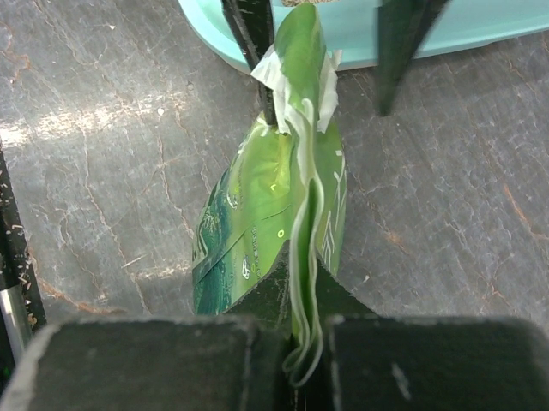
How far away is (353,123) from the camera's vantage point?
42.4cm

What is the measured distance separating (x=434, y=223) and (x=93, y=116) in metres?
0.394

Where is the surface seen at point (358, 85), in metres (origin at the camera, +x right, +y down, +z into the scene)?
(0.099, -0.142, 0.427)

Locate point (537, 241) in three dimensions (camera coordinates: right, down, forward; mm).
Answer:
(343, 46, 451)

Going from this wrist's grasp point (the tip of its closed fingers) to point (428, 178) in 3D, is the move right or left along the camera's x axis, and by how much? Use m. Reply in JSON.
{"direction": "right", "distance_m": 0.177}

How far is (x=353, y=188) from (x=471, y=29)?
196 mm

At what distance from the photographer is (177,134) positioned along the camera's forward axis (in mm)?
397

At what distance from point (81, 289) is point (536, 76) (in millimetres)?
603

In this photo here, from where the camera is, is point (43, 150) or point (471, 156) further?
point (471, 156)

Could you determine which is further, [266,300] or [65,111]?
[65,111]

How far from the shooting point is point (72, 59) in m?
0.386

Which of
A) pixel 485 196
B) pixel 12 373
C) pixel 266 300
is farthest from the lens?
pixel 485 196

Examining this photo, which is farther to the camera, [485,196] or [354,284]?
[485,196]

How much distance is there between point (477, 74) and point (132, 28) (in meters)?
0.410

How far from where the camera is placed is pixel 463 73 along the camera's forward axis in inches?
17.63

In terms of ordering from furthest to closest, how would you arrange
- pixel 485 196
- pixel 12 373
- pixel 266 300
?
1. pixel 485 196
2. pixel 12 373
3. pixel 266 300

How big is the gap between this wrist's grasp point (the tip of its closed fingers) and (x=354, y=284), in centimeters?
28.7

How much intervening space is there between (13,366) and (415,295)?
41.5 cm

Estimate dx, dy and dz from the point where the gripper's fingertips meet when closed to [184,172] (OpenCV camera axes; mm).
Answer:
(-103, -52, 246)

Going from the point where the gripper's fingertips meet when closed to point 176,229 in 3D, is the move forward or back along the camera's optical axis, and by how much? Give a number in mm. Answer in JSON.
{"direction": "forward", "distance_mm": 242}

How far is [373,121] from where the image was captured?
42.7 cm

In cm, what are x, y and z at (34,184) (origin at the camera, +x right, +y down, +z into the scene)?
(-23.1, -2.0, 37.6)

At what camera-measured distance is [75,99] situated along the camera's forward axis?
1.262ft

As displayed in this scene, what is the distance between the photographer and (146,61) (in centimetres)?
39.6

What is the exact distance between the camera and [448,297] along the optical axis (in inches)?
16.92

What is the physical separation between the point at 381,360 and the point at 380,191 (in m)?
0.411

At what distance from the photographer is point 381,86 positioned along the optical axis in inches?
8.94
